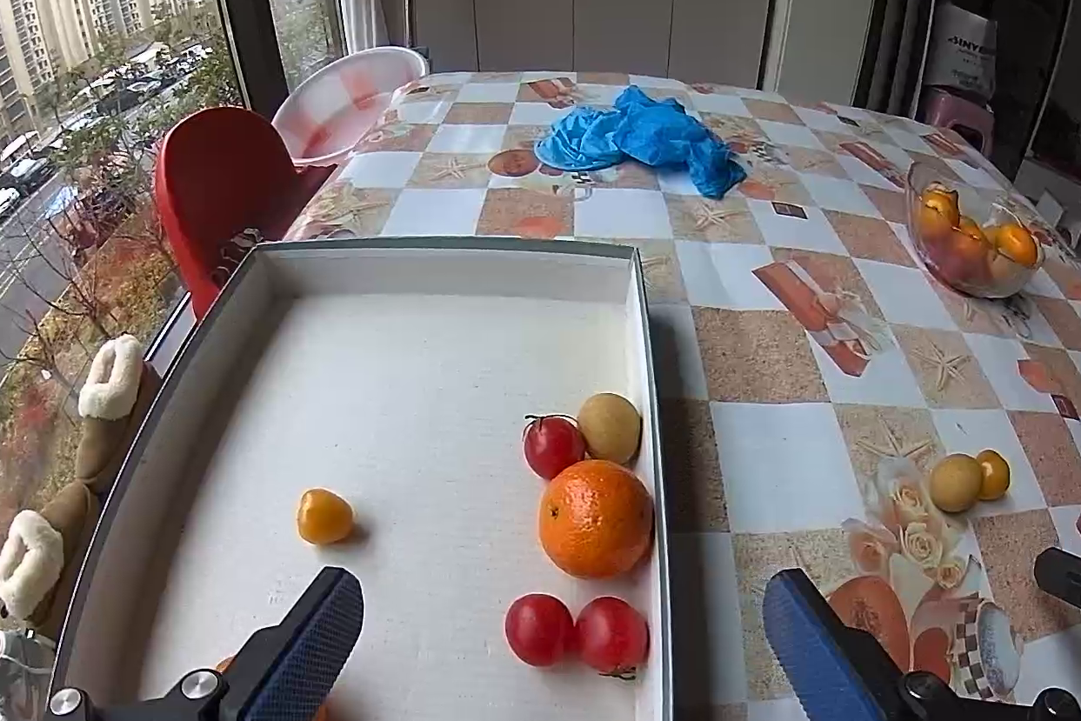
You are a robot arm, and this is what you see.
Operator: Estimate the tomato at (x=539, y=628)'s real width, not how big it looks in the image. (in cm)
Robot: approx. 2.1cm
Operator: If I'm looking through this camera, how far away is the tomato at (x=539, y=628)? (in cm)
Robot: approx. 15.3cm
